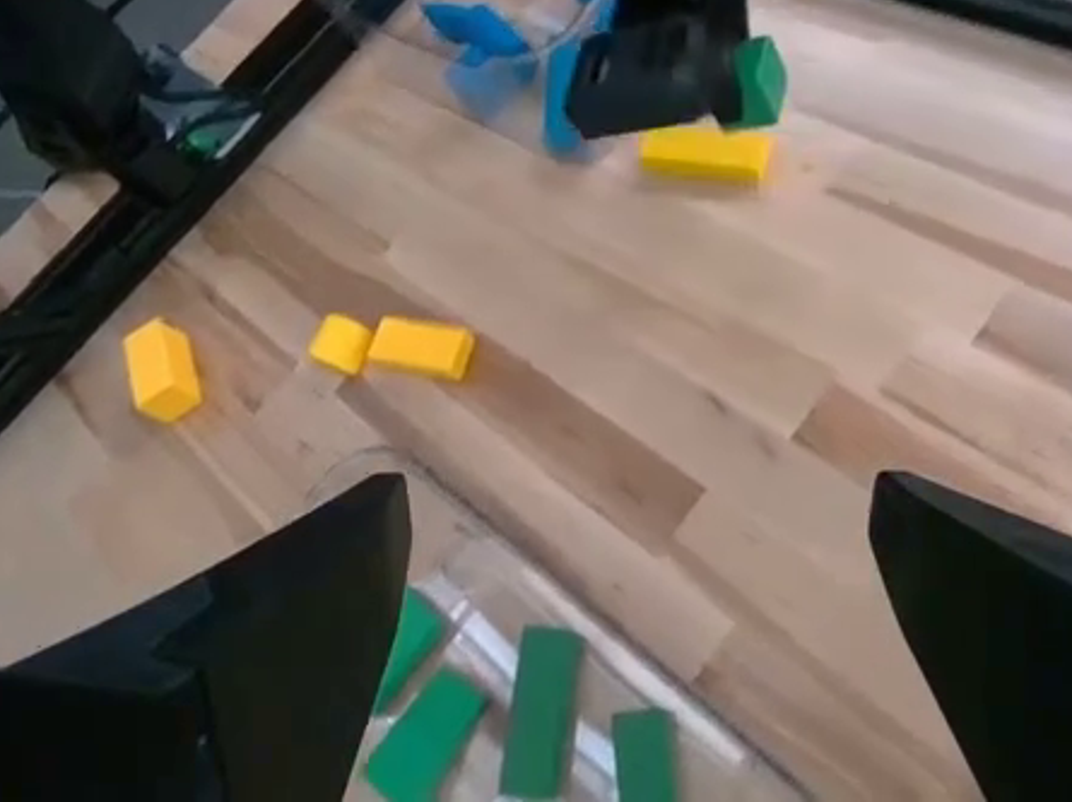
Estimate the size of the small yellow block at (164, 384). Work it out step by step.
Physical size ≈ 7.1 cm
Endpoints: (151, 322), (173, 421)
Apparent size = √((173 − 151)² + (421 − 322)²) = 101 px
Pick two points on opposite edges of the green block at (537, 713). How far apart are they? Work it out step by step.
Physical size ≈ 3.0 cm
Endpoints: (512, 709), (574, 719)
Apparent size = √((574 − 512)² + (719 − 709)²) = 63 px
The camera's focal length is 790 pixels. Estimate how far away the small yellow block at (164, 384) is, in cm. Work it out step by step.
Depth = focal length × physical size / apparent size = 790 × 7.1 / 101 = 55.5 cm
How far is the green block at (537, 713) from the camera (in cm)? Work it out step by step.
Depth = focal length × physical size / apparent size = 790 × 3.0 / 63 = 37.6 cm
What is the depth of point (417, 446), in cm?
46.4
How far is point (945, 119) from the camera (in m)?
0.444
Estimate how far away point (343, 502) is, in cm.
9.4
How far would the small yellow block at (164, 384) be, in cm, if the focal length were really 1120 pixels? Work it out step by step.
Depth = focal length × physical size / apparent size = 1120 × 7.1 / 101 = 78.7 cm
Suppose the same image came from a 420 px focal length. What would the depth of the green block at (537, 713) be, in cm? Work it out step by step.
Depth = focal length × physical size / apparent size = 420 × 3.0 / 63 = 20.0 cm
